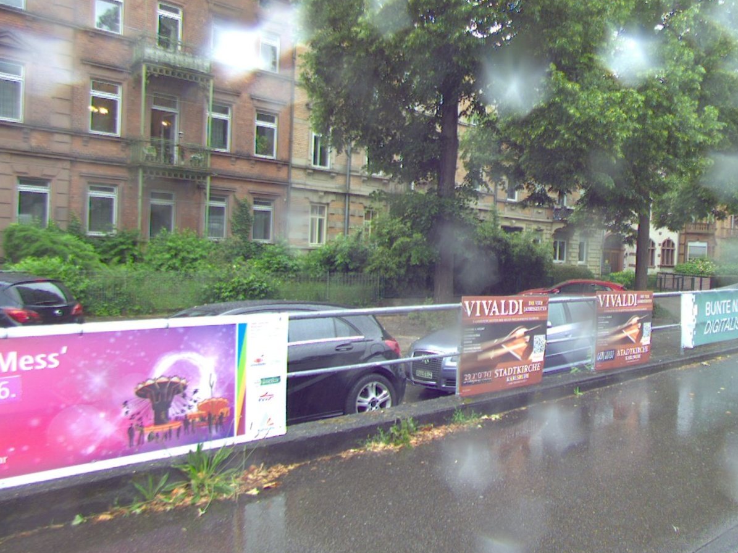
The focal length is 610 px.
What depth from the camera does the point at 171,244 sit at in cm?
2272

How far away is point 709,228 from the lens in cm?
4899

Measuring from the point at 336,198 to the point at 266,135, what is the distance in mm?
4180

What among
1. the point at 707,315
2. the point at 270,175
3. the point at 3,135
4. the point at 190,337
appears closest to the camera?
the point at 190,337

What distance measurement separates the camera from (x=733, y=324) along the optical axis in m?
8.34

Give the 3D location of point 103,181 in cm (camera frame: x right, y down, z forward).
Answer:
(-964, -337, 2387)

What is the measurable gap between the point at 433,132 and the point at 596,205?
13316 mm

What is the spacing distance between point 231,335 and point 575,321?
658cm

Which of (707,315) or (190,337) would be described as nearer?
(190,337)

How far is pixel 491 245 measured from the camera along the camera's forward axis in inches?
1021

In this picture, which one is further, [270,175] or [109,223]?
[270,175]

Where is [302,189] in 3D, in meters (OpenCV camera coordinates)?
(-2.96, -3.84, 28.43)

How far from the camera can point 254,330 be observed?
418cm

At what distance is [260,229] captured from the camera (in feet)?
93.1

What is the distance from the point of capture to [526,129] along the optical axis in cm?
1211

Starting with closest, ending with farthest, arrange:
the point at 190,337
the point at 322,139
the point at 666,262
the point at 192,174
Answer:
the point at 190,337
the point at 322,139
the point at 192,174
the point at 666,262

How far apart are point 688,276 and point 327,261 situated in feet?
94.1

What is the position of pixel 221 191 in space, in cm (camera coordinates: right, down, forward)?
(-603, -341, 2632)

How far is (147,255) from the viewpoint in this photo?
2284cm

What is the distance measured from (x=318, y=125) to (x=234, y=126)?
10380 millimetres

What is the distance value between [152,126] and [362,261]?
12.3 meters

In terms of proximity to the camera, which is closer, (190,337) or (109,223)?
(190,337)

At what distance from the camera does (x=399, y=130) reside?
63.0ft
